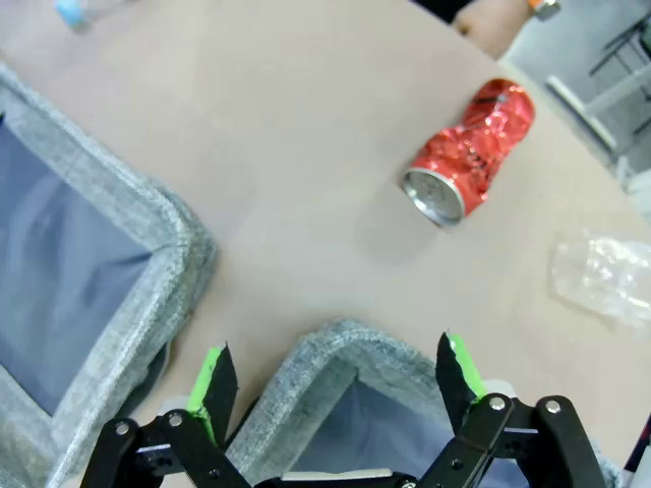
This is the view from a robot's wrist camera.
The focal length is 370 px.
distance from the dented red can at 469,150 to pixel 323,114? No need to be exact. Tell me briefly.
Looks like 11 cm.
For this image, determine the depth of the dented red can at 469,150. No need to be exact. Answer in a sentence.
The dented red can at 469,150 sits about 23 cm away.
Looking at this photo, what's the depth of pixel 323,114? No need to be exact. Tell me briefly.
Approximately 27 cm.
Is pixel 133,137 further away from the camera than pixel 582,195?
Nope.
